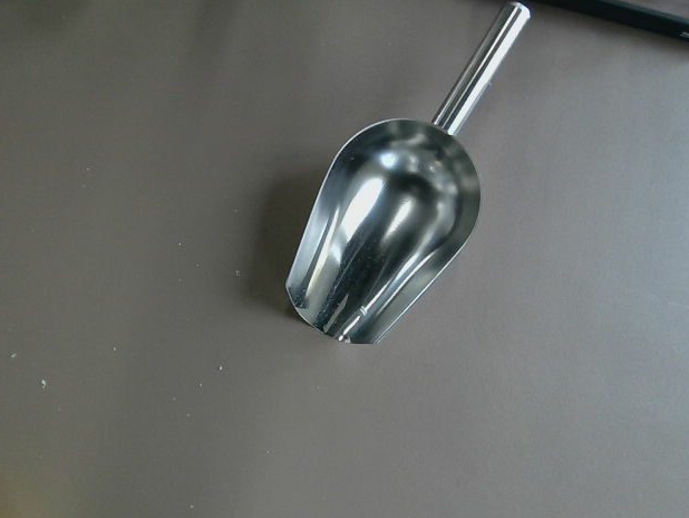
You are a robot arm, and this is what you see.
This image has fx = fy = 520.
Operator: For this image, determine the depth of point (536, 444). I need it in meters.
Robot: ~0.343 meters
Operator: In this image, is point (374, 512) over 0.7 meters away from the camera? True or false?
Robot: false
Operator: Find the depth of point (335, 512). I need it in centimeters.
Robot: ~33.1 centimeters
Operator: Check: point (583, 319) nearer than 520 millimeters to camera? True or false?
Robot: true
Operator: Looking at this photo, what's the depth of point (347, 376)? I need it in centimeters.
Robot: ~34.4 centimeters
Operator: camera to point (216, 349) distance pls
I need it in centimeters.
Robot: ~34.3 centimeters
